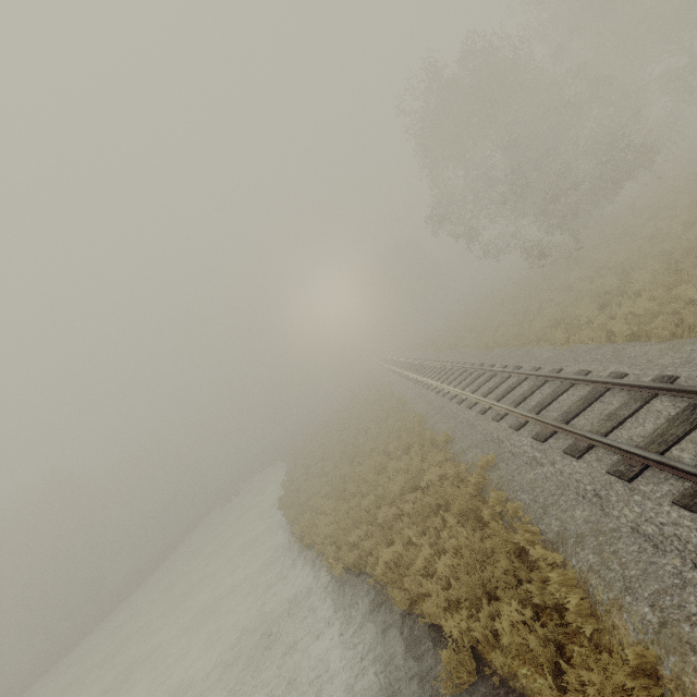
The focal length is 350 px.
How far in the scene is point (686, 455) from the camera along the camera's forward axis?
5.15 metres

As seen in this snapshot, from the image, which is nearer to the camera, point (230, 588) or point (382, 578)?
point (382, 578)

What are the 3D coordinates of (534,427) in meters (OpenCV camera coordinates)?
(4.65, 1.98, 8.73)

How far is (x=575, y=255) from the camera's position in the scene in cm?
2483

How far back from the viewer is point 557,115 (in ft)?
80.9

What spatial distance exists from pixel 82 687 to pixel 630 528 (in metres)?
31.9

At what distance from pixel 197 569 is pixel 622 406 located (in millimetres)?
30939

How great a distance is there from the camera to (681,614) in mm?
3768

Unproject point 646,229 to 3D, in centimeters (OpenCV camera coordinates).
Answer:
(1521, -609, 1780)

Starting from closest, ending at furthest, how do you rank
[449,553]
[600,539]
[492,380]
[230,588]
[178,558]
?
[600,539] → [449,553] → [492,380] → [230,588] → [178,558]

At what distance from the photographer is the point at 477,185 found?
2792 cm

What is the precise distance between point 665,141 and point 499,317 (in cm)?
2459

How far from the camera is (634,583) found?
14.3 feet

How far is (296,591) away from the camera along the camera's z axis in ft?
38.9

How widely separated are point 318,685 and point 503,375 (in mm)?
10868

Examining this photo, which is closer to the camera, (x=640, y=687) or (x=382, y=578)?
(x=640, y=687)

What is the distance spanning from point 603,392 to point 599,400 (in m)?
0.21

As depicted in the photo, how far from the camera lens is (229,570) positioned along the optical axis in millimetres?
20422

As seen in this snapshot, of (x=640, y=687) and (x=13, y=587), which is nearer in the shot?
(x=640, y=687)

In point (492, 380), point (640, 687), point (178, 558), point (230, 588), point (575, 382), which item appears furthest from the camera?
point (178, 558)

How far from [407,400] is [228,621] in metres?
14.1
